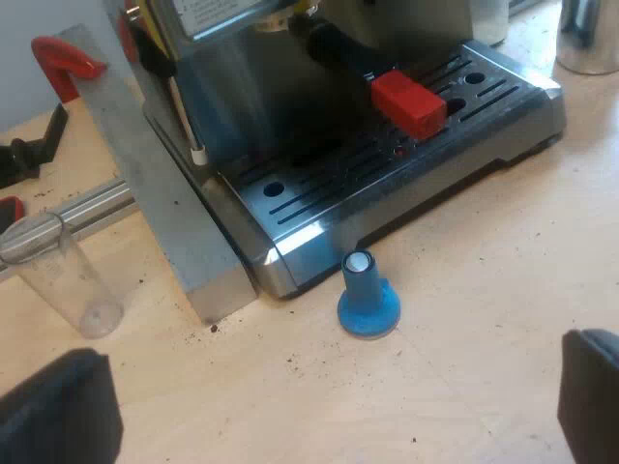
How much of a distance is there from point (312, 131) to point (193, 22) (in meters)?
0.224

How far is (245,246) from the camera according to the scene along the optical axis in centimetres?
47.4

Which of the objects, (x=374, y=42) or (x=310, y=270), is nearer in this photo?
(x=310, y=270)

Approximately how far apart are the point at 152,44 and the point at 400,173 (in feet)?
0.714

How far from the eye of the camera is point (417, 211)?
53.0 cm

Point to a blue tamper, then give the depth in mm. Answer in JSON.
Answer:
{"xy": [368, 300], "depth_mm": 436}

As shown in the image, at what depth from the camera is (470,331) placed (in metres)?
0.443

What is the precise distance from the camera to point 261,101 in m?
0.518

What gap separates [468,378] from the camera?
418 mm

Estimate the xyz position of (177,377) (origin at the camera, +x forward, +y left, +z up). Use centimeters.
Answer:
(46.6, 11.1, -10.4)

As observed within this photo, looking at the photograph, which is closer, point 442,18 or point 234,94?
point 234,94

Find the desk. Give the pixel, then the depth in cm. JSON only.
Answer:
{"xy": [484, 290], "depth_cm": 46.4}

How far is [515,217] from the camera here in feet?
1.660

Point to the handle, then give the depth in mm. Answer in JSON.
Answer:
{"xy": [401, 101], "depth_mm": 328}

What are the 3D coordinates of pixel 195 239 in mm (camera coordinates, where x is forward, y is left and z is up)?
(493, 102, 6)

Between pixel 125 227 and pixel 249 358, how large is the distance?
0.223 meters

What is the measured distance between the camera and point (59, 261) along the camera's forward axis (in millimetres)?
452

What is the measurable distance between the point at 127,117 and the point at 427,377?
1.403 feet

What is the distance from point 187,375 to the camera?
0.466 meters

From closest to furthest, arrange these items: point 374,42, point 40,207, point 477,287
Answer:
point 477,287, point 374,42, point 40,207
